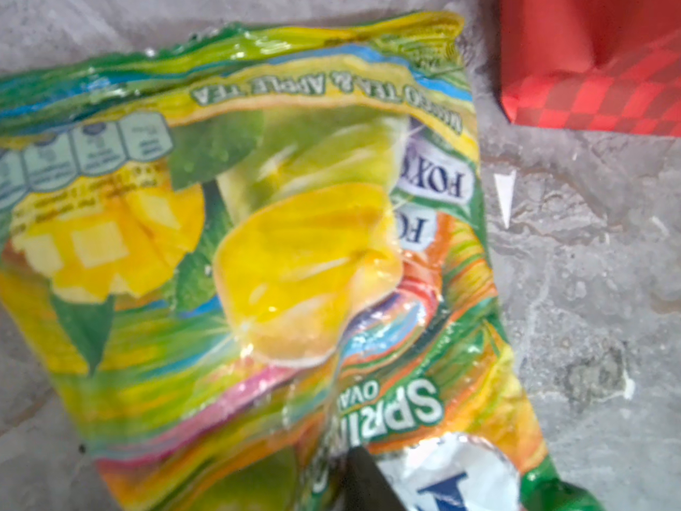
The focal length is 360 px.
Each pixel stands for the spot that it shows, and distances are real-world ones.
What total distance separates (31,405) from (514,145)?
173 mm

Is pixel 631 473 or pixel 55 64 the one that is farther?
pixel 631 473

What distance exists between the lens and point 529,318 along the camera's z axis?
0.491 feet

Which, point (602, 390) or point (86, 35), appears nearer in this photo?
point (86, 35)

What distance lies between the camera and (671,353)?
0.184m

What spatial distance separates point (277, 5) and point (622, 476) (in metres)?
0.210

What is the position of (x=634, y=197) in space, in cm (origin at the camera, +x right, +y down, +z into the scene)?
(11.8, -2.2, 17.8)

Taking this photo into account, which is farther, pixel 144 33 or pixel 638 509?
pixel 638 509

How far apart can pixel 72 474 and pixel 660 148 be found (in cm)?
24.6

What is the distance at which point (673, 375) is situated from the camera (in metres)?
0.184

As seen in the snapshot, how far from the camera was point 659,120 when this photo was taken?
0.178 m

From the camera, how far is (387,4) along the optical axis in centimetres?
12.8

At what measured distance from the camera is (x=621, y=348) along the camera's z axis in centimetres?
17.1

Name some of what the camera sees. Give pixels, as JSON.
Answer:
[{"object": "green-yellow packet", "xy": [237, 266]}]

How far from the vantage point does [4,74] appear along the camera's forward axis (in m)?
0.077

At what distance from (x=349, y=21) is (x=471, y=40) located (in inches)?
1.91

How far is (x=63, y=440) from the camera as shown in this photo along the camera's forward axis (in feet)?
0.259

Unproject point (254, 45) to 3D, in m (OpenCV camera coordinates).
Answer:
(-0.025, -0.056, 0.101)
